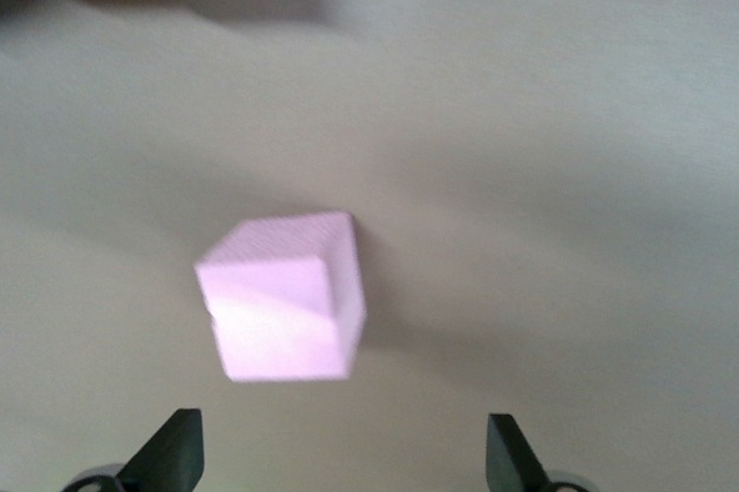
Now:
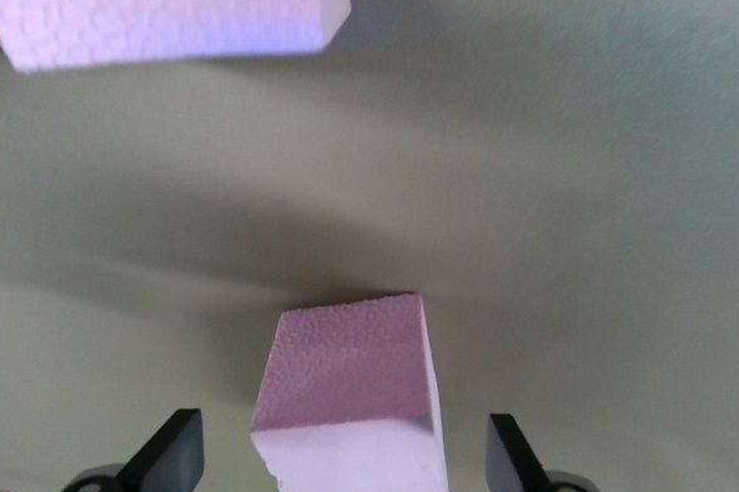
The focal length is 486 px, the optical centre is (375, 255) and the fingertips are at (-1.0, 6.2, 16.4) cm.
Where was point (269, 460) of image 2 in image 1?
[209, 299]
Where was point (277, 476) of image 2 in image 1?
[213, 315]
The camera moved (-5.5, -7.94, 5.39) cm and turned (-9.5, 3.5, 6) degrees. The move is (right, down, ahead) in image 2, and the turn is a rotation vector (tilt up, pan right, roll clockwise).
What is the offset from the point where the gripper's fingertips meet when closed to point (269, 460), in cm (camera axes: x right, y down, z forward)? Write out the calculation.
Match in image 1: (209, 299)
Lens distortion: small
Corrected for the turn = (209, 299) rotated by (9.5, -3.5, -6) degrees = (177, 237)
Disparity in y = 237 - 460 = -223 px
Pixels from centre = 237 - 255 = -18 px
Depth = (focal length · move down - pixels from centre · move ahead) / disparity = (486 · (-7.94) - (-18) · 5.39) / (-223) = (-3858.84 - (-97.02)) / (-223) = -3761.82 / (-223) = 16.9 cm
Right of the camera = (x - centre x) · depth / focal length = (269 - 375) · 16.9 / 486 = -3.7 cm
Down from the camera = (y - centre y) · depth / focal length = (460 - 255) · 16.9 / 486 = 7.1 cm
Offset = (right, down, depth) - fingertips = (-3.7, 7.1, 16.9) - (-1.0, 6.2, 16.4) = (-2.7, 0.9, 0.5) cm
Would the fingertips close on that exact spot? maybe
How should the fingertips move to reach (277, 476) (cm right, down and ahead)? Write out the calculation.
Match in image 1: (213, 315)
Lens distortion: small
Corrected for the turn = (213, 315) rotated by (9.5, -3.5, -6) degrees = (184, 253)
Disparity in y = 253 - 476 = -223 px
Pixels from centre = 253 - 255 = -2 px
Depth = (focal length · move down - pixels from centre · move ahead) / disparity = (486 · (-7.94) - (-2) · 5.39) / (-223) = (-3858.84 - (-10.78)) / (-223) = -3848.06 / (-223) = 17.3 cm
Right of the camera = (x - centre x) · depth / focal length = (277 - 375) · 17.3 / 486 = -3.5 cm
Down from the camera = (y - centre y) · depth / focal length = (476 - 255) · 17.3 / 486 = 7.9 cm
Offset = (right, down, depth) - fingertips = (-3.5, 7.9, 17.3) - (-1.0, 6.2, 16.4) = (-2.5, 1.7, 0.9) cm
Would the fingertips close on that exact spot? maybe
